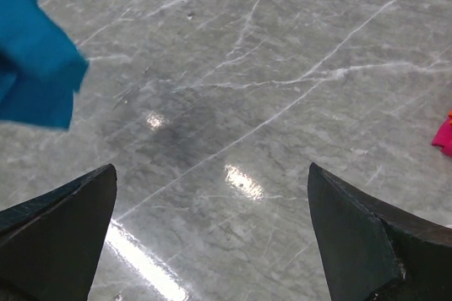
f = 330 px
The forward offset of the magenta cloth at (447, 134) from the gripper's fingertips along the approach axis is 5.3 in.
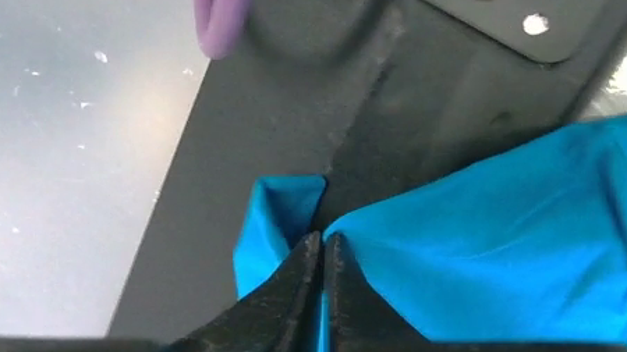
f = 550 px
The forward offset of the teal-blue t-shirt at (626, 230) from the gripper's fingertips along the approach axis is 0.6 in.
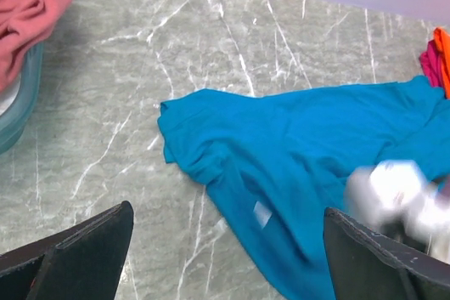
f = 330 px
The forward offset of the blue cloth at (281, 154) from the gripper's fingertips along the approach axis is 9.3 in.
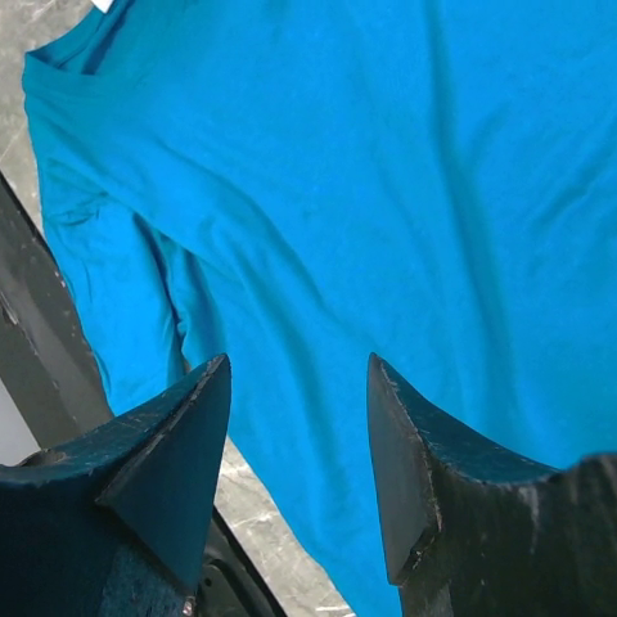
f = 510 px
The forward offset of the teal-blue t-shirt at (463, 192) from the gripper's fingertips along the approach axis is 5.7 in.
